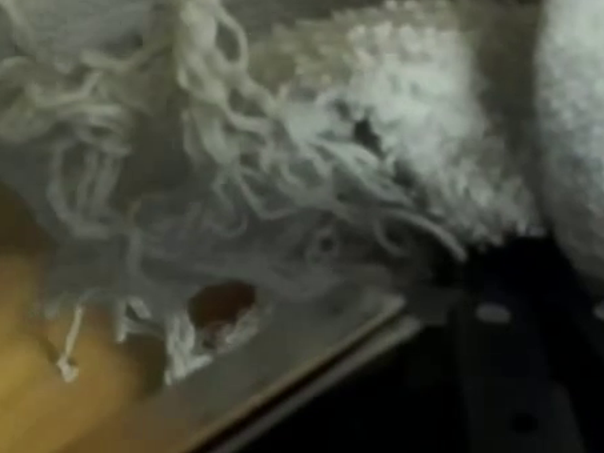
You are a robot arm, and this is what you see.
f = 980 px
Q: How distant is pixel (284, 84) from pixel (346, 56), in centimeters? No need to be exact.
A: 1 centimeter
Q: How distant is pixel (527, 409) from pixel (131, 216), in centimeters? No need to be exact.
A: 8 centimeters
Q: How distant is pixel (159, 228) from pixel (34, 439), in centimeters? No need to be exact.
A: 8 centimeters
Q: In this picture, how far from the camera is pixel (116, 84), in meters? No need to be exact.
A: 0.16 meters
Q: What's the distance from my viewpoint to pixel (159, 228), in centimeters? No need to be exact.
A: 16 centimeters
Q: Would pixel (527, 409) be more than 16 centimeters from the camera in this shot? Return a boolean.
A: false
